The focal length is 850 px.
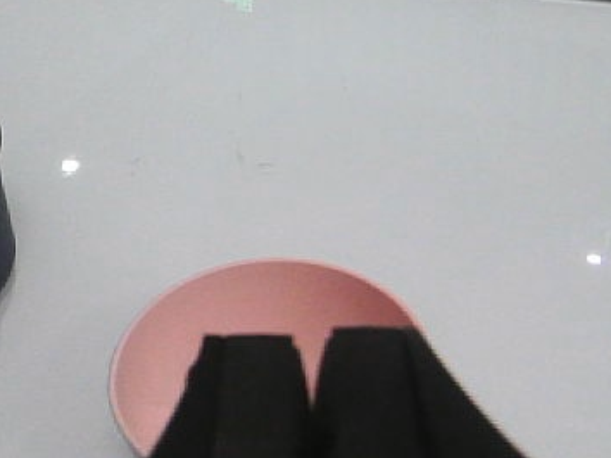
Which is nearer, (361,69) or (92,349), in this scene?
(92,349)

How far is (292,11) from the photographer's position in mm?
830

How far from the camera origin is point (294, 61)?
0.734 metres

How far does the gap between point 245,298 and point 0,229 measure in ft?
0.497

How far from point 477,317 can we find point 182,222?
193mm

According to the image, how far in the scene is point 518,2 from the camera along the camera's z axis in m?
0.839

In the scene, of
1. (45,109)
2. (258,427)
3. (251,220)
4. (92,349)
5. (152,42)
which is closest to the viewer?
(258,427)

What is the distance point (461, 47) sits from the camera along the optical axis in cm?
75.4

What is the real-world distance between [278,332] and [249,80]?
0.342m

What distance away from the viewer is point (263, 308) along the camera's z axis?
16.53 inches

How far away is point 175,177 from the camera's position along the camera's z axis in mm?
582

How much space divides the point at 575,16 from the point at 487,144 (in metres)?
0.269

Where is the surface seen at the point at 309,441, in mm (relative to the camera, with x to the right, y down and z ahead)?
(0, 22, 93)

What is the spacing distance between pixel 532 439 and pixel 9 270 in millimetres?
297

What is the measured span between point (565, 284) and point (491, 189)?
100 millimetres

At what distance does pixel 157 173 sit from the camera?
0.586 meters

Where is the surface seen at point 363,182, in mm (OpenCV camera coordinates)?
(39, -32, 579)

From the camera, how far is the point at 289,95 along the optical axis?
683mm

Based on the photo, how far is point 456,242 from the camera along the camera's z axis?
52.3cm

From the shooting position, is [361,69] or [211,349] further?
[361,69]

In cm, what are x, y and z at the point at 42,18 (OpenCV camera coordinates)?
(-25.8, -20.6, 81.9)

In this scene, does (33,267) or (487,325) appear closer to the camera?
(487,325)

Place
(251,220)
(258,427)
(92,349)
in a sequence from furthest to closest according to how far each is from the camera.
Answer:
(251,220) → (92,349) → (258,427)
